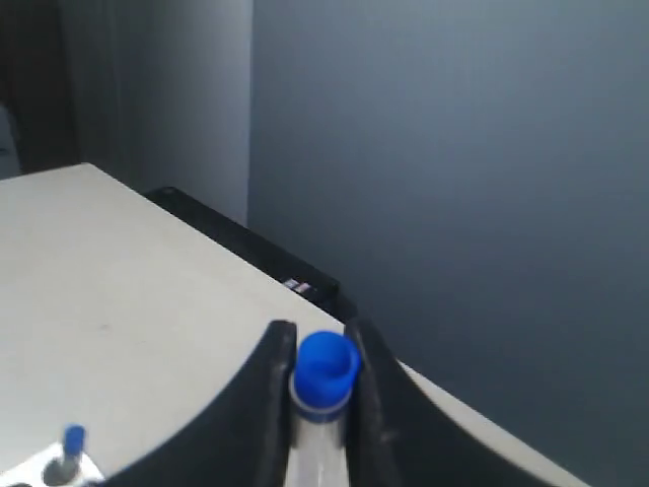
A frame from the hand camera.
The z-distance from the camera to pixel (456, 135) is 73cm.
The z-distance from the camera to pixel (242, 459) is 6cm.
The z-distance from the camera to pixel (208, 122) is 117cm.
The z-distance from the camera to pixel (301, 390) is 9cm.
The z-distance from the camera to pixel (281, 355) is 10cm.
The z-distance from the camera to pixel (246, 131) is 108cm.
